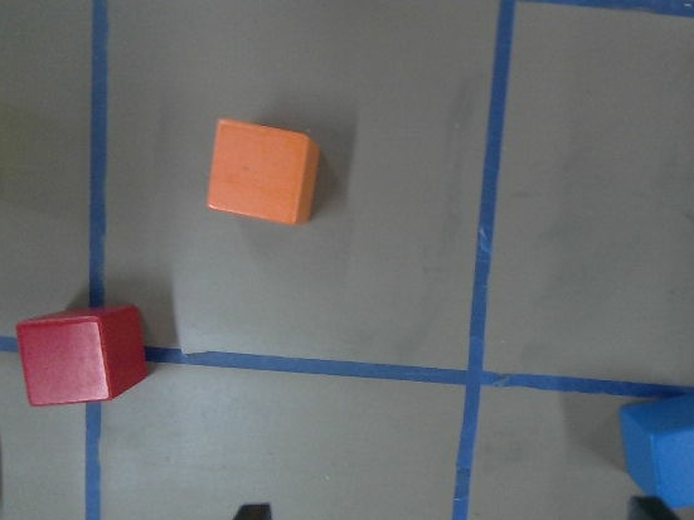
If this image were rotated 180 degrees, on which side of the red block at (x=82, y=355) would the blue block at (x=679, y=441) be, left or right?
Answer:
left
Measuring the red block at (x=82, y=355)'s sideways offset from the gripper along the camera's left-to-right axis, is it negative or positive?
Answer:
negative
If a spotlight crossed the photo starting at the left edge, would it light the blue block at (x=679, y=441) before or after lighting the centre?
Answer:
after
